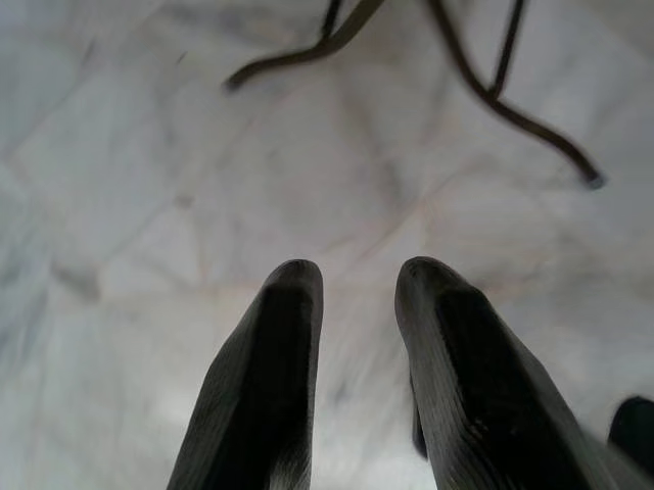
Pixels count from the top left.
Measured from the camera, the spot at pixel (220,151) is 32 in away.
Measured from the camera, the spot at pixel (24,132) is 34 in away.
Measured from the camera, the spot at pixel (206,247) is 31 in away.
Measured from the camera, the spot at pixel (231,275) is 30 in away.
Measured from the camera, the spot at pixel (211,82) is 33 in away.
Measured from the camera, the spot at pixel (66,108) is 34 in away.
